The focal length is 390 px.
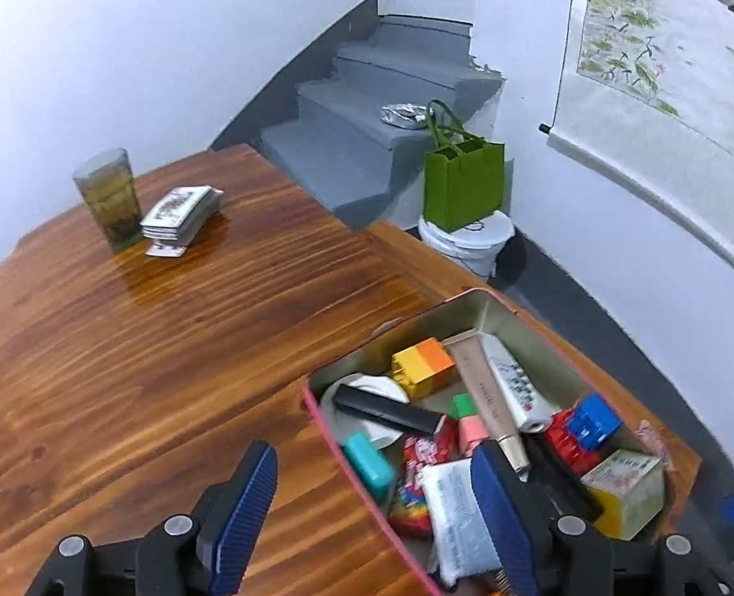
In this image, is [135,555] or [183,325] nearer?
[135,555]

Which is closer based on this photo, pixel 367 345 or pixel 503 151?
pixel 367 345

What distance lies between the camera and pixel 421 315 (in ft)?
1.001

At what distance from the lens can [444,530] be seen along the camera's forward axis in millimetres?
190

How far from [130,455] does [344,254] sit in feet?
1.030

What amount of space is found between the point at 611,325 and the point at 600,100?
2.267ft

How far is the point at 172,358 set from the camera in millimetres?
351

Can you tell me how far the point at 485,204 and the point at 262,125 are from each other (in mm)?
1214

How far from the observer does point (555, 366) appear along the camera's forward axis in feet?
0.919

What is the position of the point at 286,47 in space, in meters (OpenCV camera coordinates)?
(-0.384, -1.240, 1.595)

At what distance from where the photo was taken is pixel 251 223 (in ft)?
1.685

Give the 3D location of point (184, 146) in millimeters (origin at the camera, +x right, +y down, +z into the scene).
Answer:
(-885, -769, 1670)

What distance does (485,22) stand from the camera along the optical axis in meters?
1.113

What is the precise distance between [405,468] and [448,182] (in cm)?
100.0

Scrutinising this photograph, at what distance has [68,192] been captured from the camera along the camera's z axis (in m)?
1.446

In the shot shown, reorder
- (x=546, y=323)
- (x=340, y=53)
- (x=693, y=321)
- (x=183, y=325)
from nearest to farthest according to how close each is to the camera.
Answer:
(x=183, y=325) → (x=693, y=321) → (x=546, y=323) → (x=340, y=53)

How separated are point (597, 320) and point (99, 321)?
51.46 inches

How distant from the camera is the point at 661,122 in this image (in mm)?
675

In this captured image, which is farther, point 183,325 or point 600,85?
point 600,85

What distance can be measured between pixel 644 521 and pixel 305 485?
25.2 cm

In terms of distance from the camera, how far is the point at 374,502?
21.8cm

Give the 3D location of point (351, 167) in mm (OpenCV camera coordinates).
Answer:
(-58, -503, 1440)

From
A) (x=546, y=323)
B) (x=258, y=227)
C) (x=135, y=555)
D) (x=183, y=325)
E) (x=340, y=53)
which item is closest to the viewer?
(x=135, y=555)
